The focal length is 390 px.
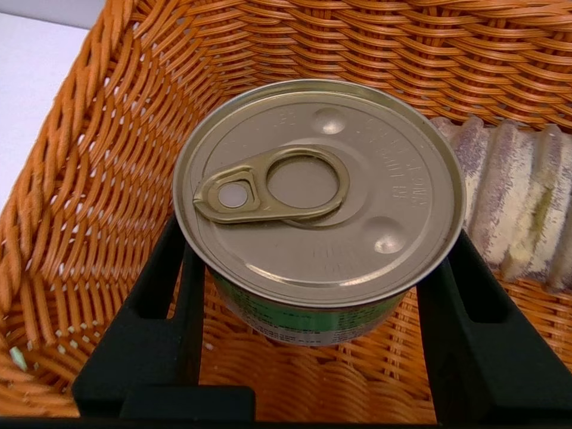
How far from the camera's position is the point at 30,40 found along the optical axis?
0.862 feet

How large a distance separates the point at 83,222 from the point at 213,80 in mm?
99

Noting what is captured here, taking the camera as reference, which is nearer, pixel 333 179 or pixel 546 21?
pixel 333 179

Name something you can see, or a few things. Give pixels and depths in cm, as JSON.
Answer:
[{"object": "ridged bread roll", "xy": [542, 208], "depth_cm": 15.6}, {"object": "green-labelled tin can", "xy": [319, 190], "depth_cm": 10.4}]

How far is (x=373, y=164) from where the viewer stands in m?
0.107

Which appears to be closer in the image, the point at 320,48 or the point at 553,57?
the point at 553,57

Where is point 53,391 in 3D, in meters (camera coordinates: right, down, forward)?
(-0.074, 0.056, 0.118)

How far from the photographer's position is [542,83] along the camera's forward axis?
0.535 ft

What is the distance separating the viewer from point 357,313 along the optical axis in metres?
0.094

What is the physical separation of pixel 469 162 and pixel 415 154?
0.069 m

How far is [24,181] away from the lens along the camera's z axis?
136 mm

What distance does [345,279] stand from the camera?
92 mm

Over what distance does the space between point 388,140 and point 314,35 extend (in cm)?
9.0

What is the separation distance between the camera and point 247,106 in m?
0.117

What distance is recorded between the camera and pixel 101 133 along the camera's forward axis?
153 millimetres

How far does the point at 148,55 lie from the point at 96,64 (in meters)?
0.026

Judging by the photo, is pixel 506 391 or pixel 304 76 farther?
pixel 304 76

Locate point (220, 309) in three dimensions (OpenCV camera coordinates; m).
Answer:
(-0.033, 0.048, 0.193)
